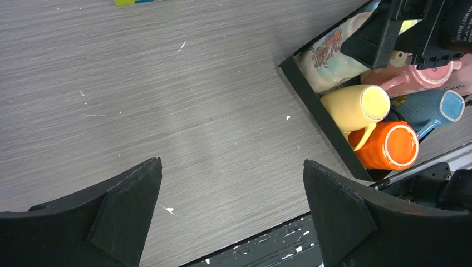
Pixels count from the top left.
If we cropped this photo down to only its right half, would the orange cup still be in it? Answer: yes
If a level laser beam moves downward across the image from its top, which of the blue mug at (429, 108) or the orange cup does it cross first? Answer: the blue mug
